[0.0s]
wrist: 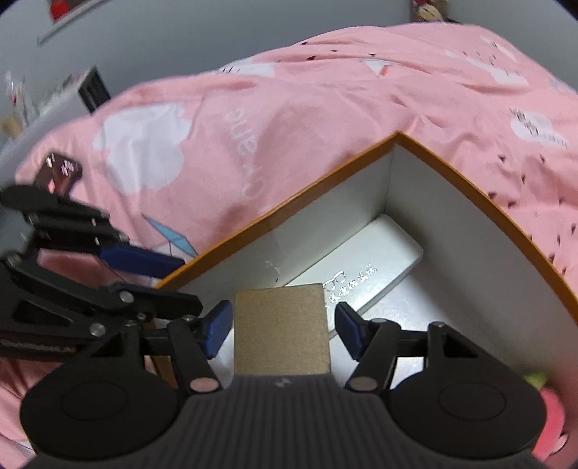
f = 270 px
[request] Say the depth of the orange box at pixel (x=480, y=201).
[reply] 138 millimeters
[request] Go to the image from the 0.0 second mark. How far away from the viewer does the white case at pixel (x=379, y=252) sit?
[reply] 225 millimeters
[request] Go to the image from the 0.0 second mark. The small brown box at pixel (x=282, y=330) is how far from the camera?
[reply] 136 millimeters
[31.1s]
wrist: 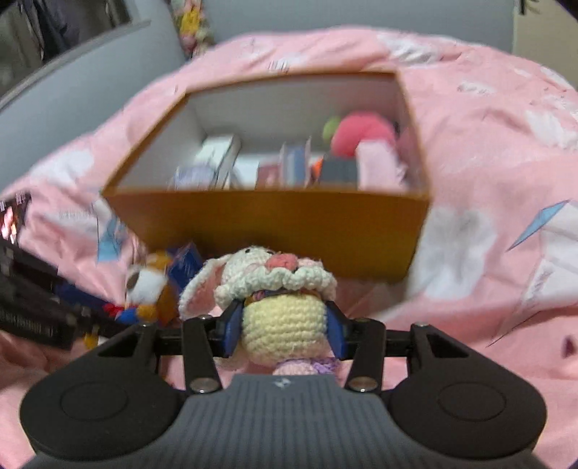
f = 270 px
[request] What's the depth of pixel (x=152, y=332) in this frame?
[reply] 80 millimeters
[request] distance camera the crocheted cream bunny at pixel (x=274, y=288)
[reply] 126 millimeters
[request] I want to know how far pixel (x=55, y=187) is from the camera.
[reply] 269 millimeters
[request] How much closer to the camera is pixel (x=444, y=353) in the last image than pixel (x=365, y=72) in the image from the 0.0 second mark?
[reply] 242 millimeters
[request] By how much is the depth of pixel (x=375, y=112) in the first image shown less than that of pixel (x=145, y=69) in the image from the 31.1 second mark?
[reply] 1222 millimeters
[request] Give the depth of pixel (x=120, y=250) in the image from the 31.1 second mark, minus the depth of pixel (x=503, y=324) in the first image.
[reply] 137 millimeters
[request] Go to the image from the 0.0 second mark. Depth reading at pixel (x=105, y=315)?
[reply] 100 millimeters
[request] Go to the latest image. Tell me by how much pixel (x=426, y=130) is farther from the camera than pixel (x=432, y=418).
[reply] 237 millimeters
